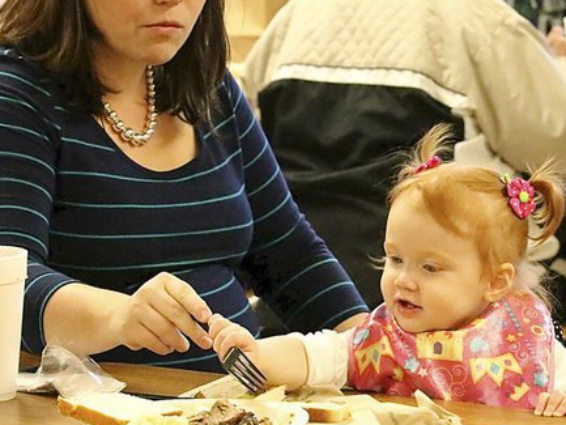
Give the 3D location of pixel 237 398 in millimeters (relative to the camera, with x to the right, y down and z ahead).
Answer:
(-51, 206, 2914)

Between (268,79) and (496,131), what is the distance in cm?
52

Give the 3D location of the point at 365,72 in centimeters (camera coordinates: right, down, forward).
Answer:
(16, -27, 499)

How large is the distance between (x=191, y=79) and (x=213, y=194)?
0.57 feet

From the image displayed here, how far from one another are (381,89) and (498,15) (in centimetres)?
26

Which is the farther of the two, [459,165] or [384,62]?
[384,62]

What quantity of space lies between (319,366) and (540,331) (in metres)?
0.28

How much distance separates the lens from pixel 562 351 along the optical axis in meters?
3.23

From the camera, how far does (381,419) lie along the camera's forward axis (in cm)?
252

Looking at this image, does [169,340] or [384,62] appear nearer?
[169,340]

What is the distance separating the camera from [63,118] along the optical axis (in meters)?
3.36

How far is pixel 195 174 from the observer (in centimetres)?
354

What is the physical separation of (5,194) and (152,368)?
28 centimetres

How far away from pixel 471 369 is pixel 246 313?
0.60 m

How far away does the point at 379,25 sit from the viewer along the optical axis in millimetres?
4995

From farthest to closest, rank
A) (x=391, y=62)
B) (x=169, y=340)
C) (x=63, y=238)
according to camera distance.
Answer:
(x=391, y=62)
(x=63, y=238)
(x=169, y=340)

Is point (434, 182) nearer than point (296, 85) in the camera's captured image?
Yes

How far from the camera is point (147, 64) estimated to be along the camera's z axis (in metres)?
3.50

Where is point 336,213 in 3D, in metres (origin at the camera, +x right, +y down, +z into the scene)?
(0.10, 0.00, 4.99)

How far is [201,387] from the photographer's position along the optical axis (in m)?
3.02

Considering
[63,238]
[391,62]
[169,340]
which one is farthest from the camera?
[391,62]

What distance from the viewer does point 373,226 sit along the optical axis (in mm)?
4938

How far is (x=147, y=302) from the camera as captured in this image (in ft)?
9.17
